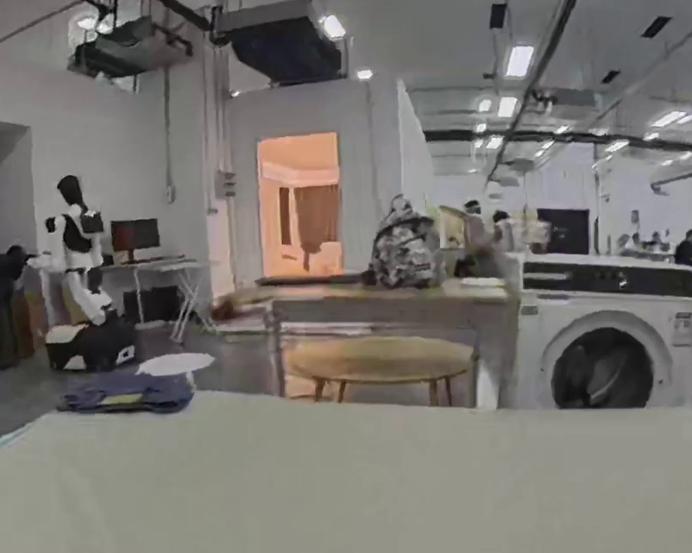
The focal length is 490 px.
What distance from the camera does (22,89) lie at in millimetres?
4149

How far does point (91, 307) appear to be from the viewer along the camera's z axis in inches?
136.15

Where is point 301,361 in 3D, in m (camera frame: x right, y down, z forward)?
(-0.173, 0.332, 1.892)

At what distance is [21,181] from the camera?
168.86 inches

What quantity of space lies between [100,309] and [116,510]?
131.24 inches

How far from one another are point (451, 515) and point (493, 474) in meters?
0.14

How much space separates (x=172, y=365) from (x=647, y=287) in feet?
5.65

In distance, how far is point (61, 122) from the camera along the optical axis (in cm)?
469.1

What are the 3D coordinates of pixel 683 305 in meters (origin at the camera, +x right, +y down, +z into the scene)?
(1.049, 0.047, 1.306)

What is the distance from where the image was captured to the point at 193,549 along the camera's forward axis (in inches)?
18.58

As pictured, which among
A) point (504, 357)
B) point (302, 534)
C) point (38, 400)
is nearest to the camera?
point (302, 534)

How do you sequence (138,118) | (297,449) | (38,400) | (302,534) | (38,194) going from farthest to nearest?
(138,118), (38,194), (38,400), (297,449), (302,534)

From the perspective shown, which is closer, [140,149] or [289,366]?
[289,366]

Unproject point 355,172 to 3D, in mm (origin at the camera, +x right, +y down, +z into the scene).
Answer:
(127, -1392, 6473)

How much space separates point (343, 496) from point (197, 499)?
0.20 meters

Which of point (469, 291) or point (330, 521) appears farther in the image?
point (469, 291)

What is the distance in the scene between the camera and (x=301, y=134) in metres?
6.58

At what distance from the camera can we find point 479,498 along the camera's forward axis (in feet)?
1.97

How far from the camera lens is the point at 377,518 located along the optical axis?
55.8 centimetres

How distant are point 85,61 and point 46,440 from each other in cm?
598.0

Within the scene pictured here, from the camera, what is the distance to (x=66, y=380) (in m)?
3.27

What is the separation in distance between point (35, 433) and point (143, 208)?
5.66m
